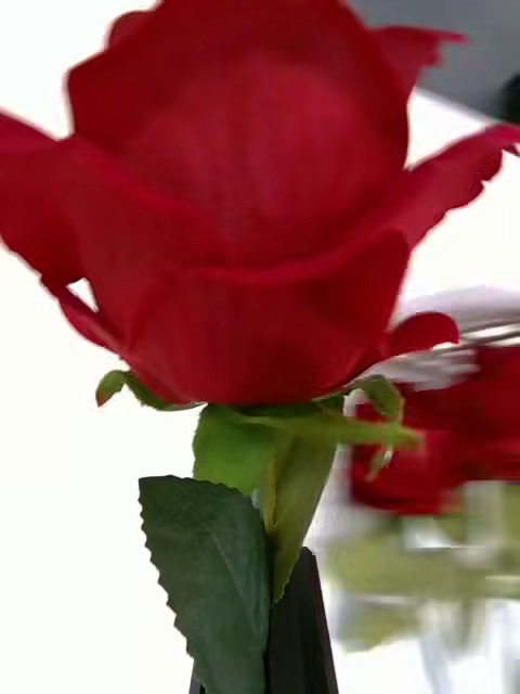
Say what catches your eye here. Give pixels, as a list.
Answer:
- red rose [244,207]

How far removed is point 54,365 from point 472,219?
333mm

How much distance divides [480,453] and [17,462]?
0.233 meters

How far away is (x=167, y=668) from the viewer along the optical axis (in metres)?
0.226

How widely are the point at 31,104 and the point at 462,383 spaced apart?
0.281 m

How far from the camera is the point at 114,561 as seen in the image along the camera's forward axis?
0.727ft

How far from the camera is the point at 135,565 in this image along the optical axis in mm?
226

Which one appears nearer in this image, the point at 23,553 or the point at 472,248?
the point at 23,553

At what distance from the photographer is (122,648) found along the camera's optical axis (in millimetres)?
219

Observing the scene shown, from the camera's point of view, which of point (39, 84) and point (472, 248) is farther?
point (472, 248)

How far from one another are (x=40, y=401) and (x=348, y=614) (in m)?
0.212

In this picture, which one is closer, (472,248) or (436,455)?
(436,455)

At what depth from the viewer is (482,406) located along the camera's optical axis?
21.8 cm

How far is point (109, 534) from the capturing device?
0.729 ft

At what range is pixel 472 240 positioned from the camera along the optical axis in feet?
1.135

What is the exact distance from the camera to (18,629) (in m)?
0.203

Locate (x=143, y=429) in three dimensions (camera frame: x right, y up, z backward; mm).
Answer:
(-61, -45, -234)

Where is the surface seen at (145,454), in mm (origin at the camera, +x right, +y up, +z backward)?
(-60, -58, -233)
